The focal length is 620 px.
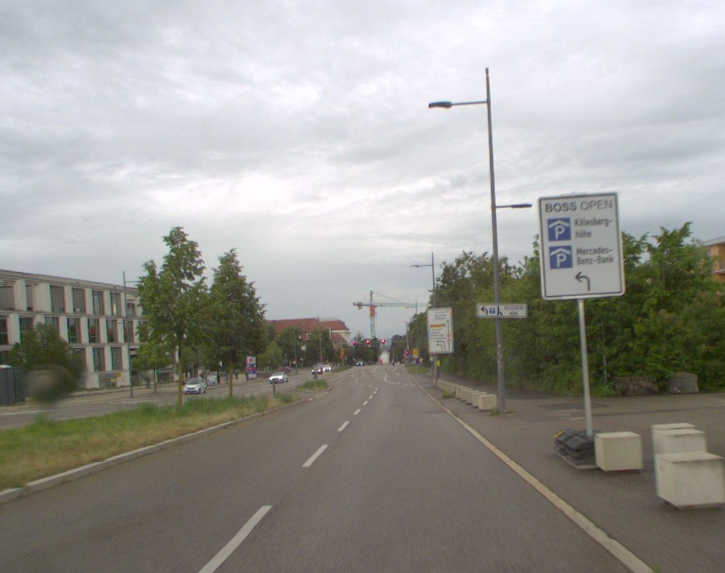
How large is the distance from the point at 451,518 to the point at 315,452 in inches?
222

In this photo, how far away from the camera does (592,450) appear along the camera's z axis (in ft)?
28.8

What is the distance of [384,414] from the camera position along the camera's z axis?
67.7 ft

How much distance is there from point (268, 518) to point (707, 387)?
20.6m

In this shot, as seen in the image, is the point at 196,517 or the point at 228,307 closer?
the point at 196,517

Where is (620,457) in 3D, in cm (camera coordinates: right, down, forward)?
(352, 228, 808)

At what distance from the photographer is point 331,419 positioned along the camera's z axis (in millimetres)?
18941

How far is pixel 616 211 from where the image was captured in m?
9.76

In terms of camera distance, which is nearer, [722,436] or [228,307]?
[722,436]

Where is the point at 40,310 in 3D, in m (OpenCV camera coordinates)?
(-39.20, 3.25, 78.26)

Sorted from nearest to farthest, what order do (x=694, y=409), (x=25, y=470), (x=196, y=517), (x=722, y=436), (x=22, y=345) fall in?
1. (x=196, y=517)
2. (x=25, y=470)
3. (x=722, y=436)
4. (x=694, y=409)
5. (x=22, y=345)

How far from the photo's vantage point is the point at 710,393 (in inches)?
787

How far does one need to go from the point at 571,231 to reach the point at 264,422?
1202 centimetres

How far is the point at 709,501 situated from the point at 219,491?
227 inches

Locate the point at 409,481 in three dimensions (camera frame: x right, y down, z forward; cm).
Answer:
(67, 267, 832)

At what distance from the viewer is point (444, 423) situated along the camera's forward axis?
1710cm

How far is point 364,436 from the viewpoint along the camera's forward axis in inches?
562

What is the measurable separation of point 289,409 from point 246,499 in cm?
1807

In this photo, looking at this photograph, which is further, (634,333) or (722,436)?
(634,333)

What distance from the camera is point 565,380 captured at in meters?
24.7

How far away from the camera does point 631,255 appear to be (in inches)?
943

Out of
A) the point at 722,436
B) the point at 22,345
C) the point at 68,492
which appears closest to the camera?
the point at 68,492

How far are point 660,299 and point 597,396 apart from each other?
5.42 metres
